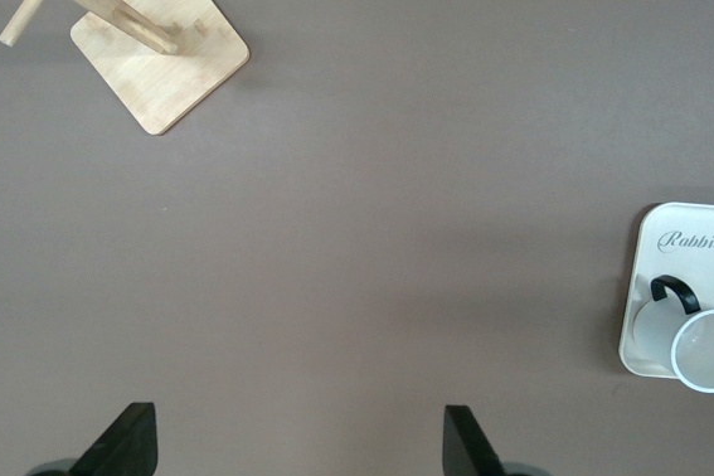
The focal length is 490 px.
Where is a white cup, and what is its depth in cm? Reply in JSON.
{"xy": [699, 349], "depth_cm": 59.4}
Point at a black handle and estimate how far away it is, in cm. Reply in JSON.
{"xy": [683, 291], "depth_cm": 53.3}
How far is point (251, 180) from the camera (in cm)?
60.9
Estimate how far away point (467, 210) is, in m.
0.60
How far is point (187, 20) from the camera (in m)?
0.57
